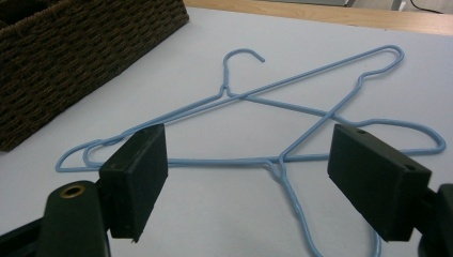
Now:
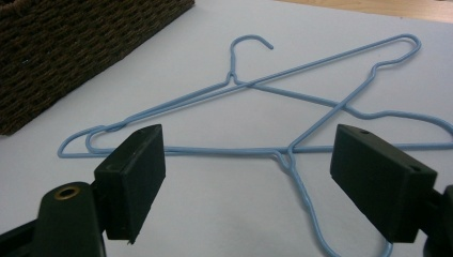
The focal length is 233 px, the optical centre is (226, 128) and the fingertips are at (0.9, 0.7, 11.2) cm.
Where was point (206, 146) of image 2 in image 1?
[201, 157]
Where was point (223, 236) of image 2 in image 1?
[218, 245]
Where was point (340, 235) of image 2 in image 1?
[330, 241]
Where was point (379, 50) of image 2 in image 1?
[365, 61]
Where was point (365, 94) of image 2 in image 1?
[353, 103]
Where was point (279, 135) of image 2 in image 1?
[270, 145]
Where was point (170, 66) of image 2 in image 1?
[165, 81]
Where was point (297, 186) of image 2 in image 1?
[288, 194]
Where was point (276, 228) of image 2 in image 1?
[268, 236]
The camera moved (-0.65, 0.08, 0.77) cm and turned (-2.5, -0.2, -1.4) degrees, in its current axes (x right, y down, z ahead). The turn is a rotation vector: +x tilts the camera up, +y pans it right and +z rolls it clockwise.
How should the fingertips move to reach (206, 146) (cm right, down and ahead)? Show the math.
Same point in image 1: (201, 157)
Lens distortion: small
With the camera's turn undone = (201, 157) rotated by (2.5, 0.2, 1.4) degrees = (201, 146)
Shift in x = 201 - 206 = -5 px, too small to triangulate
Depth by eye: about 23.6 cm
Right of the camera = (x - centre x) * depth / focal length = (206 - 226) * 23.6 / 233 = -2.0 cm
Down from the camera = (y - centre y) * depth / focal length = (146 - 128) * 23.6 / 233 = 1.8 cm
From the fingertips = (right, down, depth) - fingertips = (-2.0, 1.8, 23.6) - (0.9, 0.7, 11.2) = (-2.9, 1.1, 12.4) cm
If I closed now, would that point be between the fingertips? no
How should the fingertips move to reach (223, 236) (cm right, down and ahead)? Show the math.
Same point in image 1: (218, 245)
Lens distortion: small
With the camera's turn undone = (218, 245) rotated by (2.5, 0.2, 1.4) degrees = (216, 232)
Shift in x = 216 - 223 = -7 px, too small to triangulate
Depth by eye: about 18.0 cm
Right of the camera = (x - centre x) * depth / focal length = (223 - 226) * 18.0 / 233 = -0.2 cm
Down from the camera = (y - centre y) * depth / focal length = (236 - 128) * 18.0 / 233 = 8.3 cm
From the fingertips = (right, down, depth) - fingertips = (-0.2, 8.3, 18.0) - (0.9, 0.7, 11.2) = (-1.1, 7.6, 6.8) cm
If I closed now, would that point be between the fingertips? no
